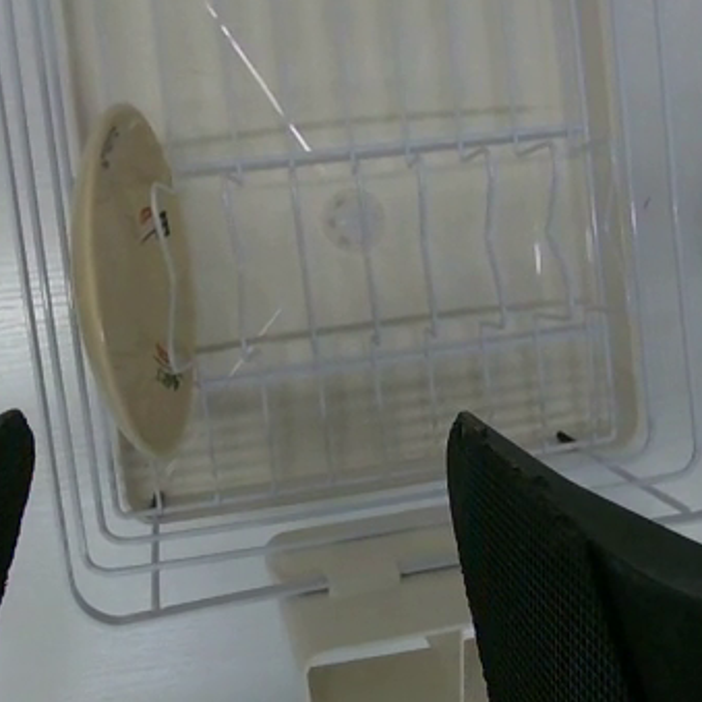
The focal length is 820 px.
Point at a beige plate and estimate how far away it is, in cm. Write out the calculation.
Pixel: (131, 272)
Endpoints: (117, 106), (146, 449)
Apparent size = sqrt((146 - 117)**2 + (449 - 106)**2) = 344 px
True size ~ 13.8 cm
Depth = focal length * true size / apparent size = 820 * 13.8 / 344 = 32.9 cm
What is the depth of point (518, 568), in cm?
10.3
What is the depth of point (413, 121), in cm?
45.4
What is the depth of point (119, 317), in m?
0.315
